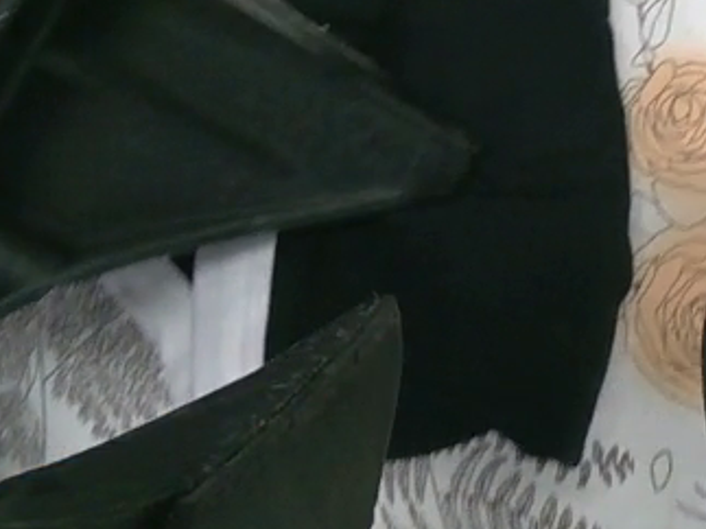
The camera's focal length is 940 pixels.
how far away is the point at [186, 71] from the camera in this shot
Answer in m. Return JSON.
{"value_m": 0.175}

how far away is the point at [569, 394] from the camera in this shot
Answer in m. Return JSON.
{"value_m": 0.204}

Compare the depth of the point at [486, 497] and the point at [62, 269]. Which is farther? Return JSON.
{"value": "point at [486, 497]"}

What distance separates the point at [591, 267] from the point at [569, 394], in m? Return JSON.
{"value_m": 0.029}

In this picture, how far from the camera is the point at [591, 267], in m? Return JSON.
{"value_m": 0.197}

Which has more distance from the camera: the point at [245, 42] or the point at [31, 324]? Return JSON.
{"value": "point at [31, 324]"}

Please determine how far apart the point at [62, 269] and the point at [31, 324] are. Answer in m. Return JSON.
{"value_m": 0.108}

